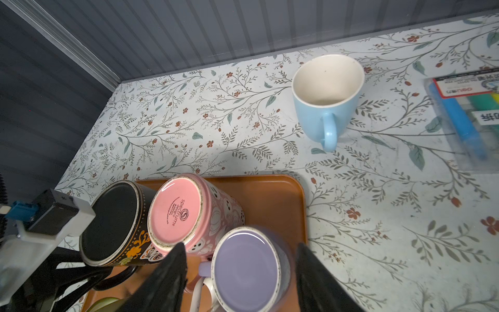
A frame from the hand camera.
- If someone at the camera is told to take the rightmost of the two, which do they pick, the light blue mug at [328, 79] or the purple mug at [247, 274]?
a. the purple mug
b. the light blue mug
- b. the light blue mug
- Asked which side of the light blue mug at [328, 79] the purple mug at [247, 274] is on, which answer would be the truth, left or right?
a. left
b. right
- a. left
